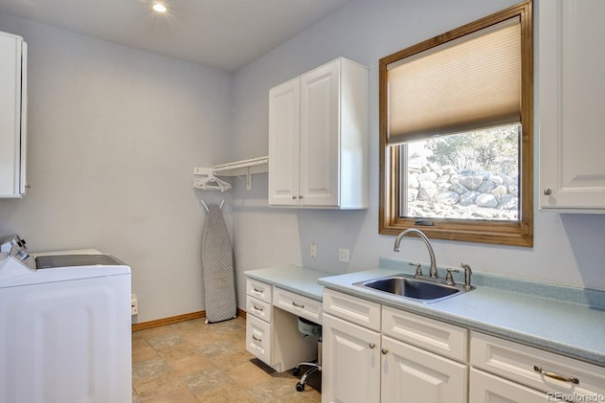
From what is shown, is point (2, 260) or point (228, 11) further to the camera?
point (228, 11)

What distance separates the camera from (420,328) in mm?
1548

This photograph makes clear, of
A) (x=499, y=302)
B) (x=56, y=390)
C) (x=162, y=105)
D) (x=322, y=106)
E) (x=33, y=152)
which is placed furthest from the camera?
(x=162, y=105)

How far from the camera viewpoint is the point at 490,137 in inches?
80.0

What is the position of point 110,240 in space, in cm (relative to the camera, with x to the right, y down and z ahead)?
(-187, 38, 340)

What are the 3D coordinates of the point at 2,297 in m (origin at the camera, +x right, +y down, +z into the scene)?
(-1.52, 0.48, 1.76)

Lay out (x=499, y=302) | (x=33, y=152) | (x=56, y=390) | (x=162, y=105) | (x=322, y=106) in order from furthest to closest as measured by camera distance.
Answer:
(x=162, y=105), (x=33, y=152), (x=322, y=106), (x=56, y=390), (x=499, y=302)

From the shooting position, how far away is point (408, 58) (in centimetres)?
229

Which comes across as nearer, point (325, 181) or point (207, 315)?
point (325, 181)

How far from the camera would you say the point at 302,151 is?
262cm

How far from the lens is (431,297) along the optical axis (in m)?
2.01

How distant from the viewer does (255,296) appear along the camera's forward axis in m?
2.72

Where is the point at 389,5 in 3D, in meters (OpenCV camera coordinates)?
(0.60, -1.36, 2.42)

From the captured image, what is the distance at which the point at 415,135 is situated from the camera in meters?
2.26

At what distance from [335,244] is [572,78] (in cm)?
185

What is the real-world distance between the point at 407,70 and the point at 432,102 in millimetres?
307

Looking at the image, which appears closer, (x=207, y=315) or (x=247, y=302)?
(x=247, y=302)

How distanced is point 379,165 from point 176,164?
2345 millimetres

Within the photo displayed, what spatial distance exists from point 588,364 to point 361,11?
2.50 meters

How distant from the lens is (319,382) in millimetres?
2537

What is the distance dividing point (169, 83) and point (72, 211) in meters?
1.62

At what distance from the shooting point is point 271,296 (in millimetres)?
2569

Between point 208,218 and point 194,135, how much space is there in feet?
3.11
